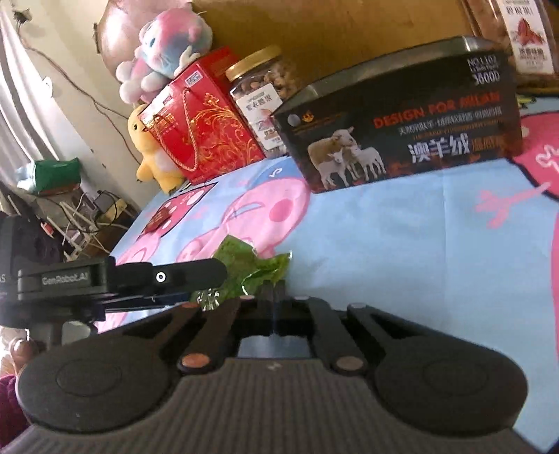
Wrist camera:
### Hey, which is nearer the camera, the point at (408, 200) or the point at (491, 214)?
The point at (491, 214)

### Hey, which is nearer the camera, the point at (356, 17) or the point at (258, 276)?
The point at (258, 276)

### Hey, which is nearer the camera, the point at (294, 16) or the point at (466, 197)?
The point at (466, 197)

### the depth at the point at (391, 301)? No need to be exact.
Approximately 5 inches

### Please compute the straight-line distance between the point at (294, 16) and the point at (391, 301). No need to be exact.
Approximately 17 inches

